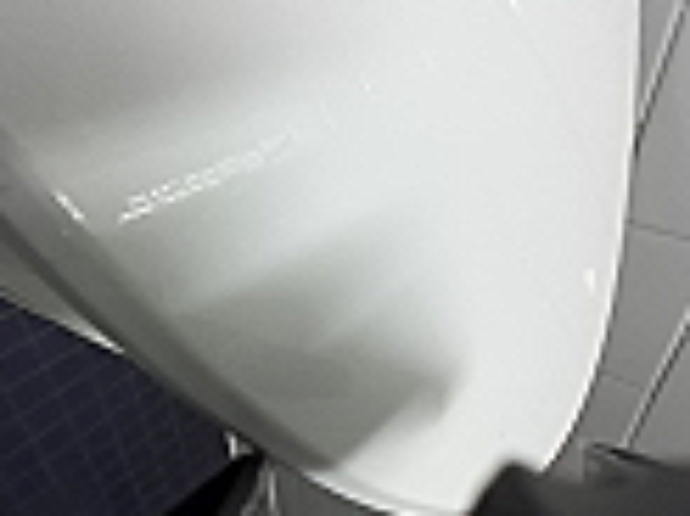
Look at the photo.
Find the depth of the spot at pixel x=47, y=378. 68.0 cm
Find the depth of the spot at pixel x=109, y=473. 82.1 cm
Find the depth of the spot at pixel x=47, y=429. 70.3 cm
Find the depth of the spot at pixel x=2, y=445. 65.5 cm
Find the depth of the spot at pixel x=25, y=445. 68.3 cm
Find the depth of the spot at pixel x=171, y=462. 93.8 cm
